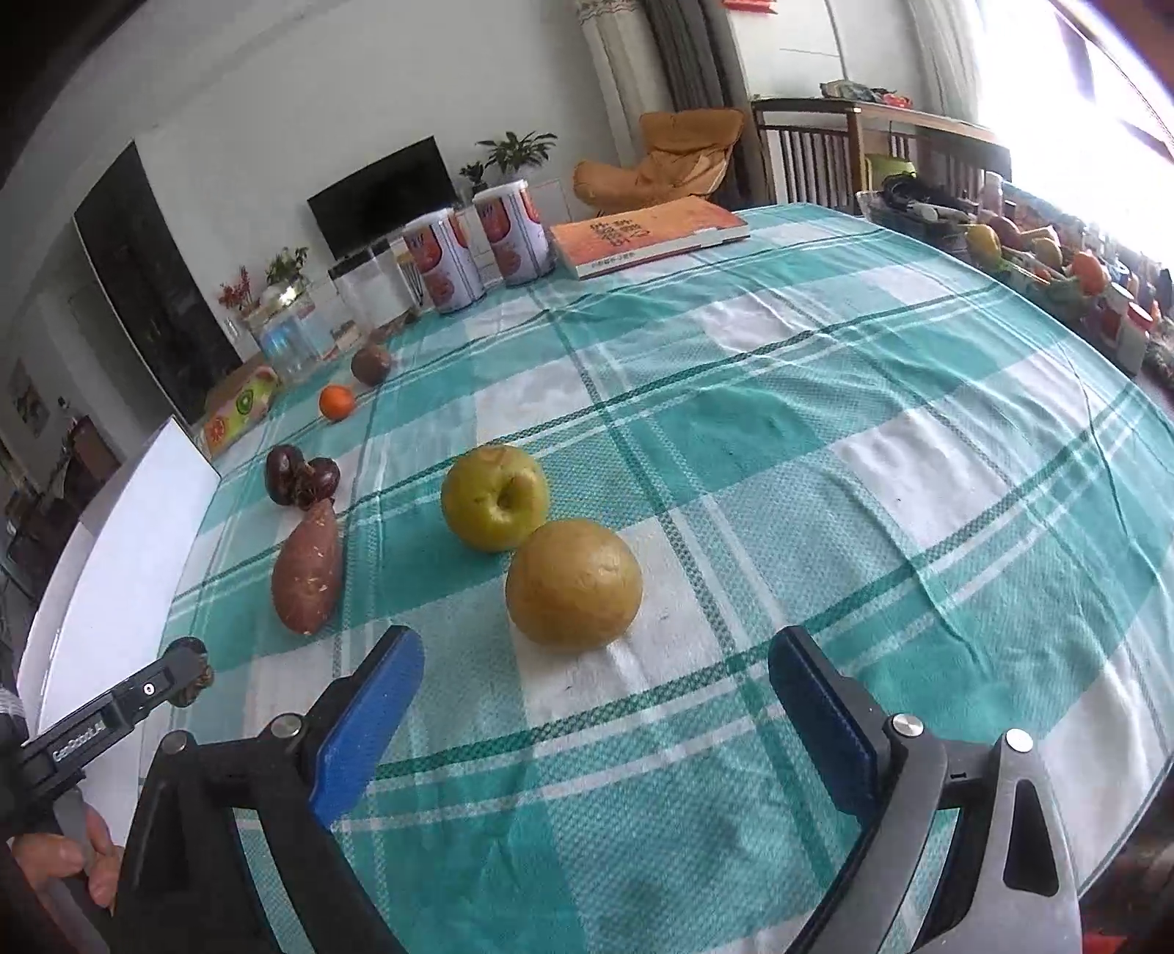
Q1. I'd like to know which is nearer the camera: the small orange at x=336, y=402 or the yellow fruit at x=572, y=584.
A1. yellow fruit

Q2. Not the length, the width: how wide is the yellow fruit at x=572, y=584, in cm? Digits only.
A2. 4.7

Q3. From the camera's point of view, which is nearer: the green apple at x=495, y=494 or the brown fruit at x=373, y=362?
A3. green apple

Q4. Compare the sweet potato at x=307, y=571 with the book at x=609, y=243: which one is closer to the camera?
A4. sweet potato

